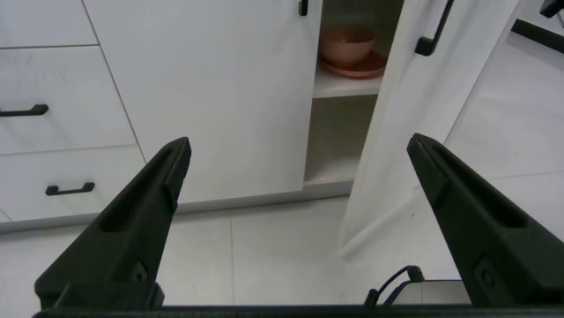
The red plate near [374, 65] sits 715 millimetres from the camera.
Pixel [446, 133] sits 753 millimetres from the camera.
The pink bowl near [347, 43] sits 661 millimetres from the camera.
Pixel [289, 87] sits 603 millimetres from the camera.
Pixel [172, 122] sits 607 millimetres from the camera.
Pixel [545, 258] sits 71 millimetres from the camera.
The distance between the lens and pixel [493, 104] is 1375 millimetres.
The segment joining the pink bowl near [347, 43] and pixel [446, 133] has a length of 354 millimetres.
